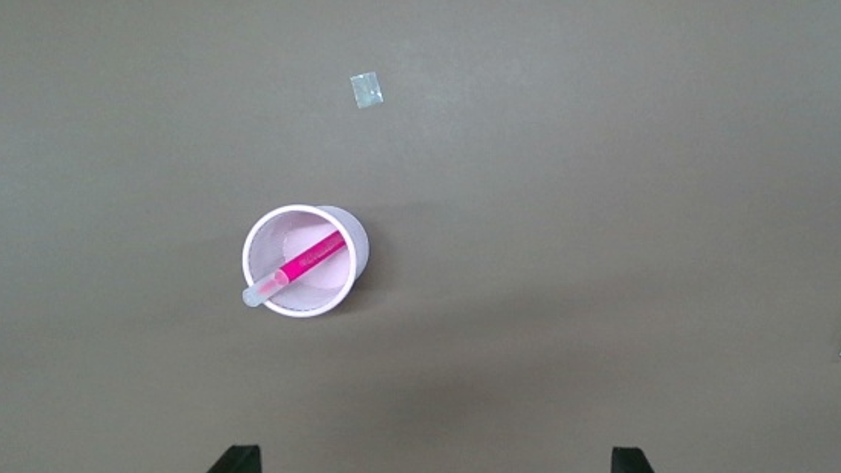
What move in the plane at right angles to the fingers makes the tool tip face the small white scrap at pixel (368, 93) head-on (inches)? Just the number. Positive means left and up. 3.5, 6.3
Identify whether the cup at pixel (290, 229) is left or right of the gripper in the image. left
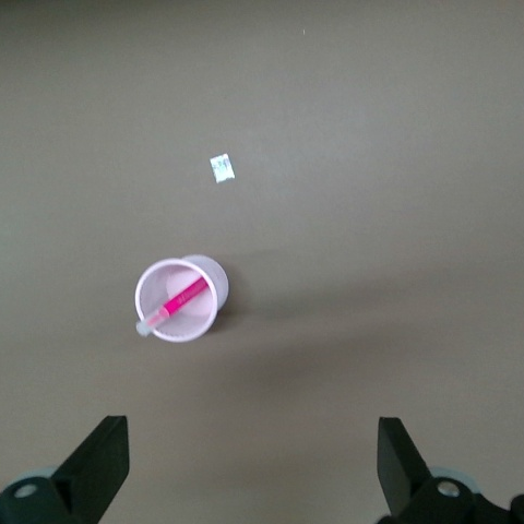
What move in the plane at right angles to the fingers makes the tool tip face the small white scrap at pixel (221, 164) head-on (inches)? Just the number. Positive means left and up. 2.6, 6.2
